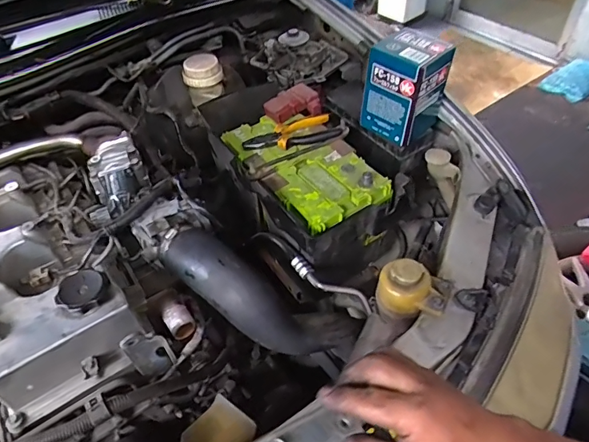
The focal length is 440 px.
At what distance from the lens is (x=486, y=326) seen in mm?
610

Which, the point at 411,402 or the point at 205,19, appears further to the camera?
the point at 205,19

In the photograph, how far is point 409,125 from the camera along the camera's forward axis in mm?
735

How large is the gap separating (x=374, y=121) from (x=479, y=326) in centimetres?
38.2

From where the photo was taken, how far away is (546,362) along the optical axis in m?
0.692

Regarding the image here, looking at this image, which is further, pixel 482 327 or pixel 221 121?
pixel 221 121

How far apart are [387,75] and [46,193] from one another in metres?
0.613

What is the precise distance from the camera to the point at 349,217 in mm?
673

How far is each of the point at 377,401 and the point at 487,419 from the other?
86mm

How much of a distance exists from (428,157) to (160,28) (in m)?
0.588

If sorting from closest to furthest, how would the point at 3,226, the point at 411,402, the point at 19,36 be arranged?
the point at 411,402 < the point at 3,226 < the point at 19,36

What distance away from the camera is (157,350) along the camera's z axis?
24.12 inches

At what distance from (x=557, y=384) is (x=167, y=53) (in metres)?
0.932

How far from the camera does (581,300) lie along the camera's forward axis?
64.17 inches

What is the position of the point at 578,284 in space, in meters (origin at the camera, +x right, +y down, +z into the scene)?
(1.059, 0.235, 1.627)

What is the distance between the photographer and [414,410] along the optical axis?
12.85 inches

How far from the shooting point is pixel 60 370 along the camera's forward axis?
0.571 metres

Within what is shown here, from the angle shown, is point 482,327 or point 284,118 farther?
point 284,118

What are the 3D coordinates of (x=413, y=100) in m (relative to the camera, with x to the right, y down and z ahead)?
(0.189, -0.192, 0.695)

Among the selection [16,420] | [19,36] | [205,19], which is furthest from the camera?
[205,19]

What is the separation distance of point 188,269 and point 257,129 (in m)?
0.311

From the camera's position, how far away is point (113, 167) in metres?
0.733

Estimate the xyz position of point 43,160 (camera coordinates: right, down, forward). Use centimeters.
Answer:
(-48.6, -11.7, 84.6)
